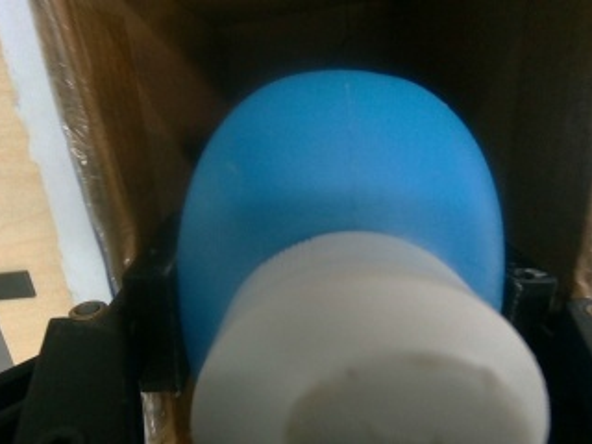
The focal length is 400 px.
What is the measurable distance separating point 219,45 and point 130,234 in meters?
0.15

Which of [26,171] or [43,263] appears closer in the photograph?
[26,171]

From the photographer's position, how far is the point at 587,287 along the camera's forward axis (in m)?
0.08

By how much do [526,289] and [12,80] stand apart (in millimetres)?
278

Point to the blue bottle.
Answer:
[339, 185]

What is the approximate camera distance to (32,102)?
0.752 feet

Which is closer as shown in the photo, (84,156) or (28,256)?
(84,156)

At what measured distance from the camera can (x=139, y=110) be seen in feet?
0.31

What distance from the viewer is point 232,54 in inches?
8.55

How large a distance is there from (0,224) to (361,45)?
10.63 inches

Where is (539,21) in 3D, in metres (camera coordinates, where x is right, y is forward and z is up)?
(0.052, 0.088, 0.043)

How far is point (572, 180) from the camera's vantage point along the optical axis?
81 millimetres

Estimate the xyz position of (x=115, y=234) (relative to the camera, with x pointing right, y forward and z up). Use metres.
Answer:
(-0.037, 0.081, -0.002)

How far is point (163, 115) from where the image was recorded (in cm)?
10.9

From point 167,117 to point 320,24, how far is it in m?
0.14

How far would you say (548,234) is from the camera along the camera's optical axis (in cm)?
8.5

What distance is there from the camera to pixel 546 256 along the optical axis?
0.282ft

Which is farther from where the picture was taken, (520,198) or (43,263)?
(43,263)
